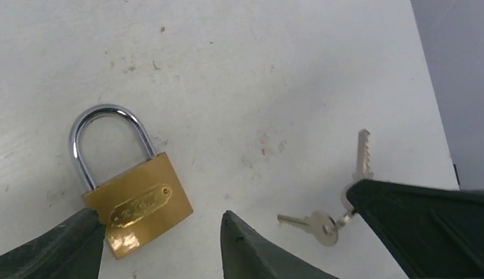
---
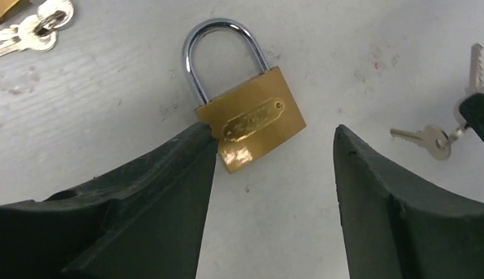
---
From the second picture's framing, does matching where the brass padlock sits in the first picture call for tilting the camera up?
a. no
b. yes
b. yes
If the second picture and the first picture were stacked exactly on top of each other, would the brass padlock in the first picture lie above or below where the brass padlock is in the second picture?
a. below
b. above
a. below
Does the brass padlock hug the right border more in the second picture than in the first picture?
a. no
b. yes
b. yes
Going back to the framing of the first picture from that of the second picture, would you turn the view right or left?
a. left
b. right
b. right
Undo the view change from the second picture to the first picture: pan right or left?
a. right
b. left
b. left
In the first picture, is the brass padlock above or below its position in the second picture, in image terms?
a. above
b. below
b. below
